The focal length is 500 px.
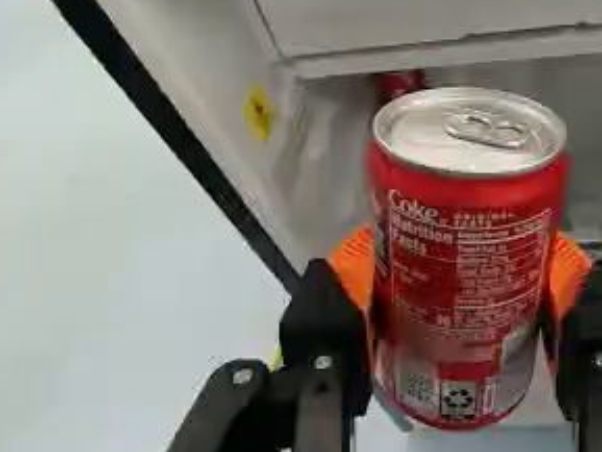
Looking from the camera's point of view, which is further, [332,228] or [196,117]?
[332,228]

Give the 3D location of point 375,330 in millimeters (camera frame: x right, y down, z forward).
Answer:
(25, 35, 170)

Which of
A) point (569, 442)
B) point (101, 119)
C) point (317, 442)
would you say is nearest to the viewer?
point (317, 442)

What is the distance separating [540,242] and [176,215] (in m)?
1.159

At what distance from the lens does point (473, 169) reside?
0.121 m

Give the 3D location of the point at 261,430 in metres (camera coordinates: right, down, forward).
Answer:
(-0.008, 0.048, 0.132)

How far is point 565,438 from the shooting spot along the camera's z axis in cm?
68.4

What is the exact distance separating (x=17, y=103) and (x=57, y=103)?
0.143 m

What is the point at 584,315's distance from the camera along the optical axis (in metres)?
0.124

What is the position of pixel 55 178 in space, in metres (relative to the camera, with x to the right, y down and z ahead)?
(-0.581, -0.128, 1.468)

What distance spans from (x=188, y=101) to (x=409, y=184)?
183 mm

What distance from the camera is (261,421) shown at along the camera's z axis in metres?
0.132

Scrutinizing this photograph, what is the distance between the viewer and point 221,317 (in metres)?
1.040

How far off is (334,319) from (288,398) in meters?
0.023

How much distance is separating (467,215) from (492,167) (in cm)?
1.5

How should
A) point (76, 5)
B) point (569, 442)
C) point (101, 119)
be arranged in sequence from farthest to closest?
point (101, 119) → point (569, 442) → point (76, 5)

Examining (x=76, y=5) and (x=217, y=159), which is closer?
(x=76, y=5)

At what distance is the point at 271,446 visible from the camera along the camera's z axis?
133 mm

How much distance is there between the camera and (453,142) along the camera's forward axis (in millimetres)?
132

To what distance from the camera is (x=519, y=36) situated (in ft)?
0.958

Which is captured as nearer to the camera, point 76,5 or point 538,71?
point 76,5

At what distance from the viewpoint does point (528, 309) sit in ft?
0.477

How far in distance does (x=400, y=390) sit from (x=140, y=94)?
198 millimetres
